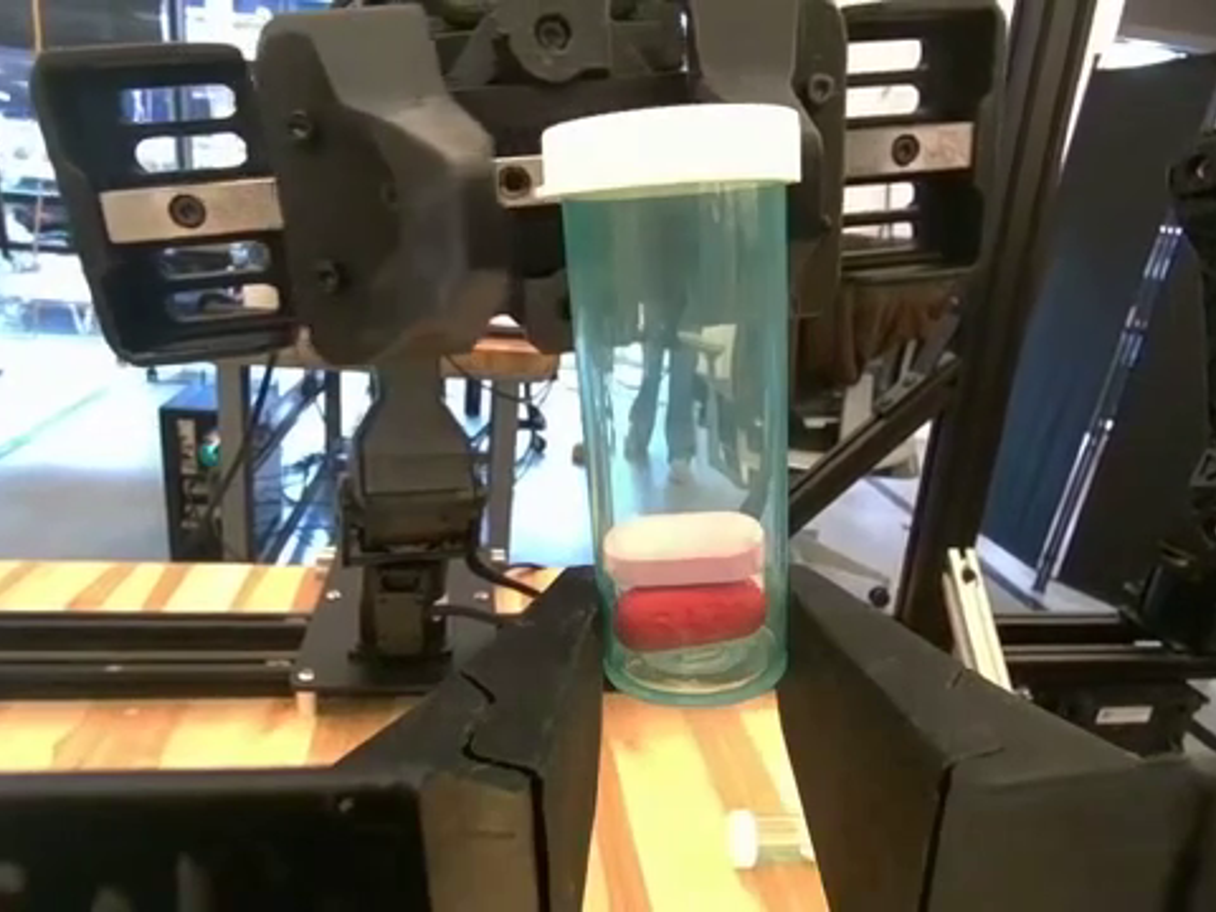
| the white cap located at (690,143) max extent | 0.026 m |
| viewer distance to the white cap located at (690,143) | 0.079 m |
